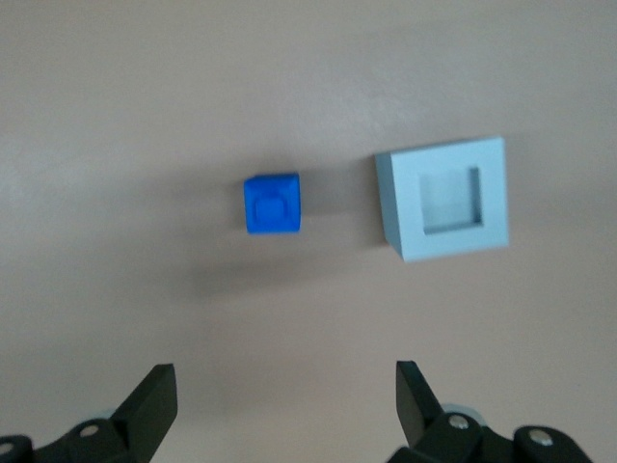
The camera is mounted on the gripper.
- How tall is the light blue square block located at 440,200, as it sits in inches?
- In this pose, the height of the light blue square block located at 440,200 is 3.1 inches.
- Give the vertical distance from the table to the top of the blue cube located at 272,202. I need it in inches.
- The top of the blue cube located at 272,202 is 2.9 inches above the table.
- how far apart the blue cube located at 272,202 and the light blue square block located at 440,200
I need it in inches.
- The vector from the blue cube located at 272,202 to the light blue square block located at 440,200 has a length of 5.5 inches.
